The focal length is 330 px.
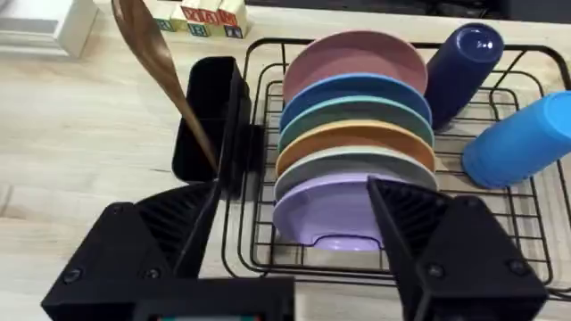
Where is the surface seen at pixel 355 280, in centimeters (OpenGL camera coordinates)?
(8.4, -15.8, -41.3)

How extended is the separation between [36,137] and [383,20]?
588 mm

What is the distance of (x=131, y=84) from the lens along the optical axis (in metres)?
0.529

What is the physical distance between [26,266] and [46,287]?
44mm

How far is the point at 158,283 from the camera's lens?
10.6 cm

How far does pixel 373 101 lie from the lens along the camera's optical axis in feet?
1.008

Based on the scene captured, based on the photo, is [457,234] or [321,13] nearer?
[457,234]

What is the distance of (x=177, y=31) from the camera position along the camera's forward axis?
562 mm

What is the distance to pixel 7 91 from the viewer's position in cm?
53.3

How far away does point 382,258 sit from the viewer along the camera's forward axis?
421 millimetres

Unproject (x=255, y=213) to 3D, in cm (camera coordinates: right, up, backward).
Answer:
(-4.6, -7.8, -44.0)

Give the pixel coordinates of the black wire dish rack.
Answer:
(268, 241)

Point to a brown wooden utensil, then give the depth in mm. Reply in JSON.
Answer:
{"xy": [156, 62], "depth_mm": 323}

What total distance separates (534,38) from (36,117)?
81.0 centimetres

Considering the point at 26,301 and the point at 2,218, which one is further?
the point at 2,218

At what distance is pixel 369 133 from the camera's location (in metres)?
0.304

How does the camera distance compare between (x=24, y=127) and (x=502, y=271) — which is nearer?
(x=502, y=271)

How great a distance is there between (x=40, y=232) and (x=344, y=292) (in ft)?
1.379

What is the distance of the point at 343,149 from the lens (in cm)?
29.5
